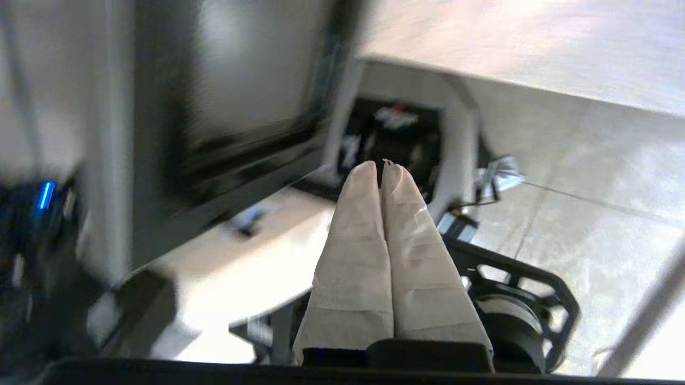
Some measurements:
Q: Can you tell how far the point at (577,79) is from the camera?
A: I'd estimate 0.306 m.
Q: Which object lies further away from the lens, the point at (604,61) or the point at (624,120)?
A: That's the point at (624,120).
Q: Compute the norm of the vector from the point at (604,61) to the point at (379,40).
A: About 0.206 m.
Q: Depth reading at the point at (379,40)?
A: About 0.363 m from the camera.
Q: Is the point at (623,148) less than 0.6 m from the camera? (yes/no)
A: No
